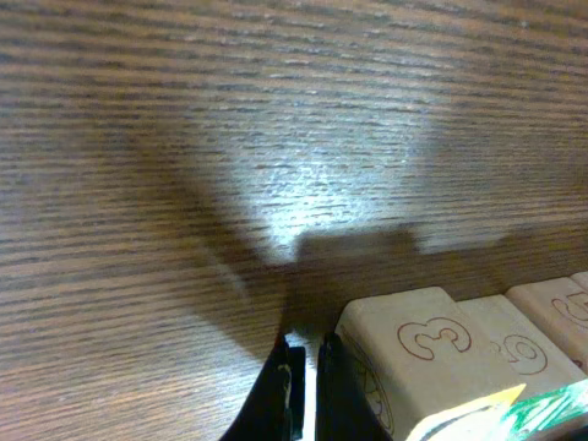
[request] What is the true 3D distance from the spot at pixel [300, 308] to the spot at pixel [226, 279]?
[reply] 2.1 centimetres
[request] What is the true 3D distance from the spot at pixel [15, 412] to the spot at pixel [346, 65]?
A. 12.6 centimetres B. 6.0 centimetres C. 8.7 centimetres
[reply] C.
[request] What is the true 3D distance from the spot at pixel [399, 379] to the spot at pixel [540, 218]?
A. 14.3 centimetres B. 9.3 centimetres C. 6.1 centimetres
[reply] C.
[request] Check if the spot at pixel [346, 65] is closer to camera than the spot at pixel [506, 315].
A. No B. Yes
[reply] B.
[request] Say the depth of the spot at pixel [540, 218].
A. 5.5 centimetres B. 10.5 centimetres C. 20.1 centimetres D. 38.4 centimetres
[reply] B.
